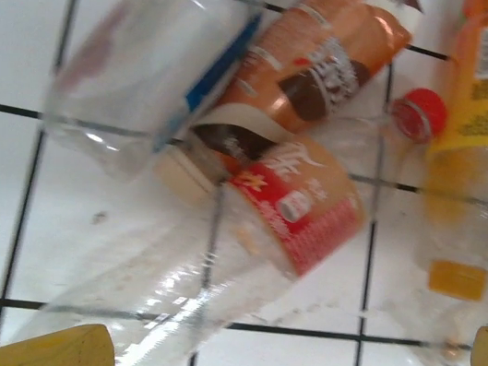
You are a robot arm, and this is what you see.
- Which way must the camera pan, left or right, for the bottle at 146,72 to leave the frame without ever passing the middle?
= right
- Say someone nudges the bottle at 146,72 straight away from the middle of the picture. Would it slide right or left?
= left
